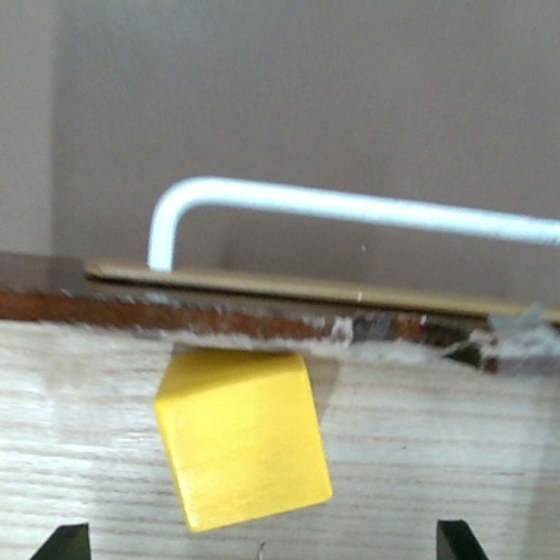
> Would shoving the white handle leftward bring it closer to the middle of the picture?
yes
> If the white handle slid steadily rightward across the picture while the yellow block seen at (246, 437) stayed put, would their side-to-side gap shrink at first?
no
